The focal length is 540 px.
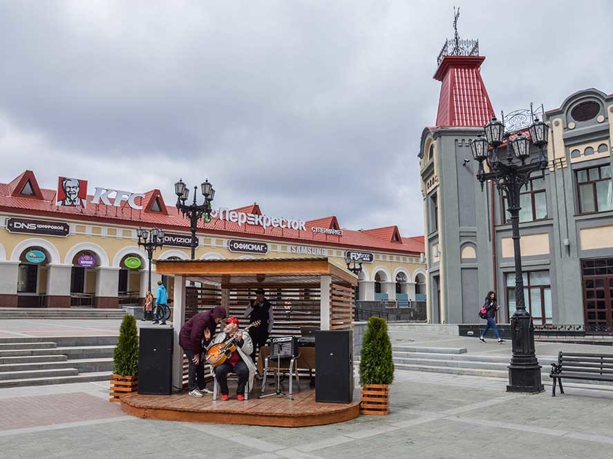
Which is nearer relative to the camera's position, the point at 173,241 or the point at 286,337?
the point at 286,337

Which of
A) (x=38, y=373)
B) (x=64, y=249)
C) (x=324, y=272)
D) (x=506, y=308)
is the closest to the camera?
(x=324, y=272)

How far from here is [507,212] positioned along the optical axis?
23156mm

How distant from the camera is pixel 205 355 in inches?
365

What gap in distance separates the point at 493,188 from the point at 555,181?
2641 millimetres

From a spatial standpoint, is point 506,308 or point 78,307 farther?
point 78,307

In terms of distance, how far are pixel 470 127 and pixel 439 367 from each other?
44.8 feet

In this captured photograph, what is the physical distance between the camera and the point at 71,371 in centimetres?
1212

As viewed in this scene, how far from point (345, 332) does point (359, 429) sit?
1.57 m

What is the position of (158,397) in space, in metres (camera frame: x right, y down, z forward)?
(-2.39, 2.72, 8.71)

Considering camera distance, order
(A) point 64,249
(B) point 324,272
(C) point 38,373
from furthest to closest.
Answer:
(A) point 64,249
(C) point 38,373
(B) point 324,272

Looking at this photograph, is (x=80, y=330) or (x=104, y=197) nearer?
(x=80, y=330)

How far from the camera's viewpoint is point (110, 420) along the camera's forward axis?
25.9ft

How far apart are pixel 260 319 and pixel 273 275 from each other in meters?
1.15

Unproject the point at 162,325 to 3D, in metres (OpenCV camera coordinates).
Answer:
(-5.72, 3.83, 21.45)

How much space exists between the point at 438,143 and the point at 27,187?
25436mm

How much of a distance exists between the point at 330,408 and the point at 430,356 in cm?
814

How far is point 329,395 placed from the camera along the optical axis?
8387 millimetres

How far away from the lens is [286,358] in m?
9.81

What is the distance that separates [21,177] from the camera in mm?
33729

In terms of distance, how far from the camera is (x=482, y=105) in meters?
25.7

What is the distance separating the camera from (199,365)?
9185mm

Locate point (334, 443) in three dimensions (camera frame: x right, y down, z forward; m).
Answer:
(0.35, 2.63, 6.59)
